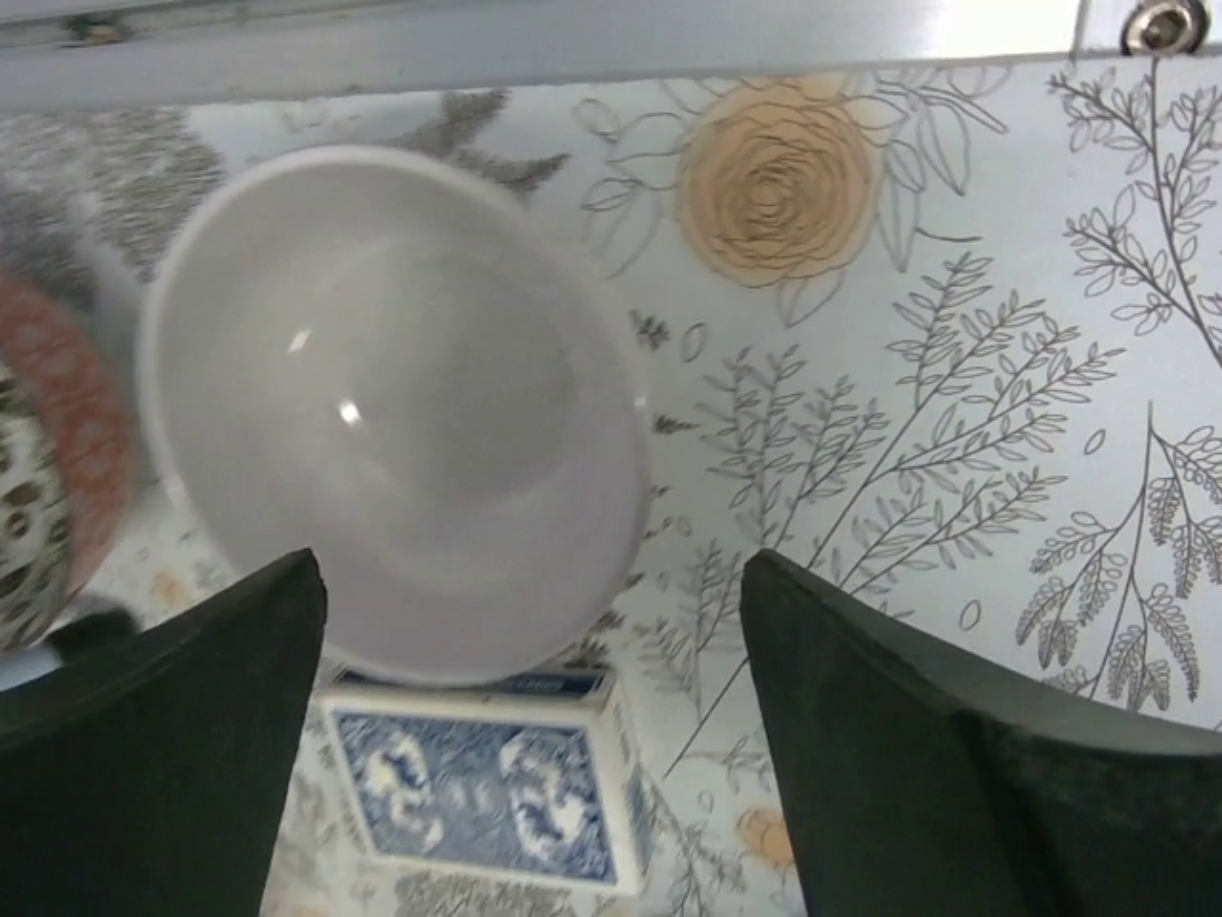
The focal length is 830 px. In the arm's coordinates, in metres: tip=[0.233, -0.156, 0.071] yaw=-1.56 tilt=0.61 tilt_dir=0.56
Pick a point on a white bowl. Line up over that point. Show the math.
White bowl: pixel (394, 405)
Spot straight below the gripper: (614, 462)
Gap right in the image ≈ -0.061 m
Gap up in the image ≈ 0.008 m
Image right, in the arm's axes = (cos(yaw), sin(yaw)) = (cos(-1.56), sin(-1.56)) = (0.011, -1.000)
Image up, in the arm's axes = (-sin(yaw), cos(yaw)) = (1.000, 0.011)
Move = gap right × image right + gap up × image up = -0.061 × (0.011, -1.000) + 0.008 × (1.000, 0.011) = (0.007, 0.061) m
New position = tip + move = (0.233, -0.156) + (0.007, 0.061) = (0.240, -0.095) m
Length of the move = √(0.007² + 0.061²) = 0.061 m
Already lined up (within 0.02 m)? 0.061 ≥ 0.02, so no
